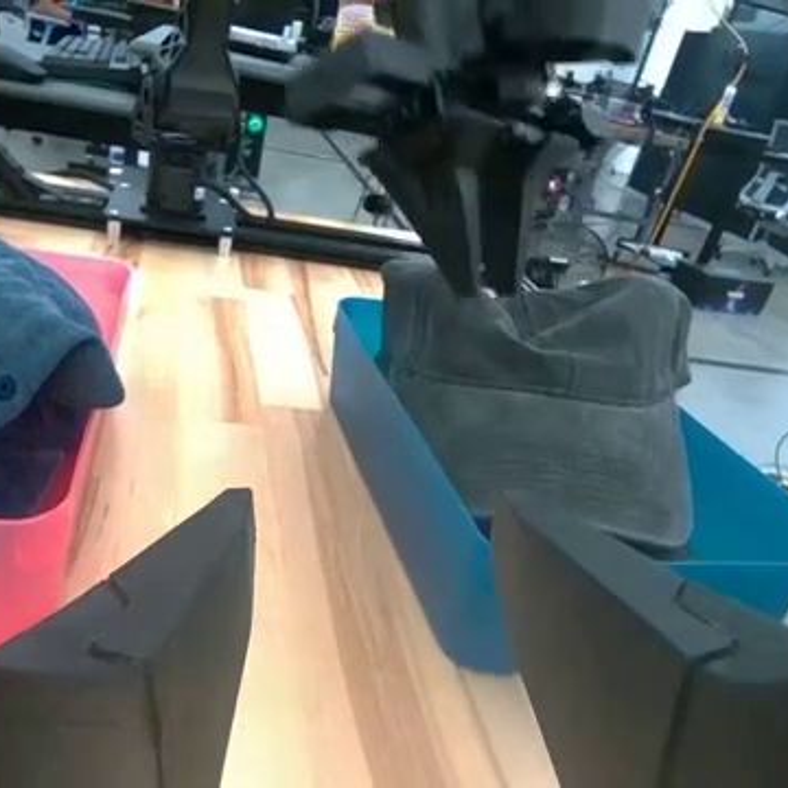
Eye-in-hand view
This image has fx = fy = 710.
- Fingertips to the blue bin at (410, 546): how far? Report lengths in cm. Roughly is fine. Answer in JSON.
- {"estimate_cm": 23}
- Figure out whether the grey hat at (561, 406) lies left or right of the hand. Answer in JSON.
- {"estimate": "right"}
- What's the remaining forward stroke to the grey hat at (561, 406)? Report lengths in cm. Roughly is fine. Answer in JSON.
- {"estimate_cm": 23}
